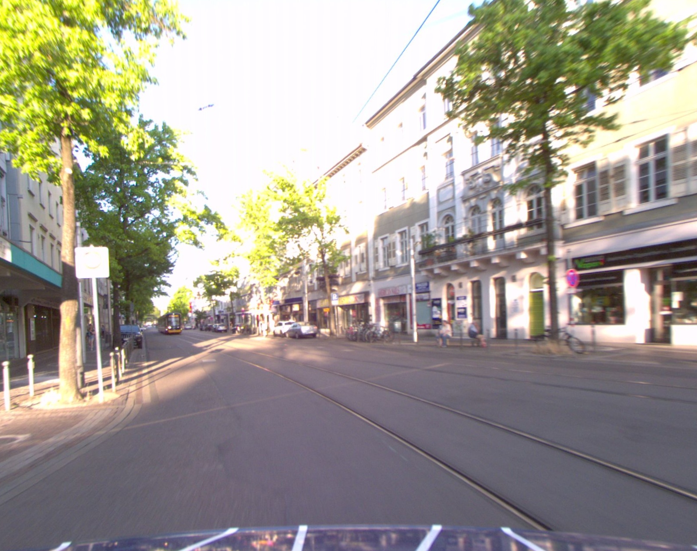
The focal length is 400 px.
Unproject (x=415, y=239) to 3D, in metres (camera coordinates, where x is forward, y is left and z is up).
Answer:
(28.22, -4.38, 2.24)

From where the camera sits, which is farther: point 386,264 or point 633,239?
point 386,264

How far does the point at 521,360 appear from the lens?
14.4 m

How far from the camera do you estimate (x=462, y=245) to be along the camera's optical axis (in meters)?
24.2

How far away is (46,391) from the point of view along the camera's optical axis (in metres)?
9.11

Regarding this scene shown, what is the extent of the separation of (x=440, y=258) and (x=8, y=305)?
75.3 ft

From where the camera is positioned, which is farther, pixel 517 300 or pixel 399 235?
pixel 399 235

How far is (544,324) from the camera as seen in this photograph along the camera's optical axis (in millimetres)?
19914

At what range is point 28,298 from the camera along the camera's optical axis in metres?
18.2

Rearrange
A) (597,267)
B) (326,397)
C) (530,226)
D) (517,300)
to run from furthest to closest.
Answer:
(517,300), (530,226), (597,267), (326,397)

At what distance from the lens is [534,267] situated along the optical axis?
66.5ft

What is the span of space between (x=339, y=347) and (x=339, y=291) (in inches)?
609

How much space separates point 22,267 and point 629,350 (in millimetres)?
21259

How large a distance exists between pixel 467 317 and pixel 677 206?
10475 mm

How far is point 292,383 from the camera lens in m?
10.0

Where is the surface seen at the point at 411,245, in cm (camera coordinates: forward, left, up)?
(2357, -344, 157)

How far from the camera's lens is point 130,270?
1547 inches

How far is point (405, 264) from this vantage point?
95.7ft

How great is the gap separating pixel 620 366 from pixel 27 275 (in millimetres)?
18273

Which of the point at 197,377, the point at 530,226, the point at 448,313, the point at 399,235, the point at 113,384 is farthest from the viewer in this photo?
the point at 399,235

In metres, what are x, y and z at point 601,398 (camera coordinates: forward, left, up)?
(7.64, -4.62, -2.31)

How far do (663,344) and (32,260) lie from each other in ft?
75.4
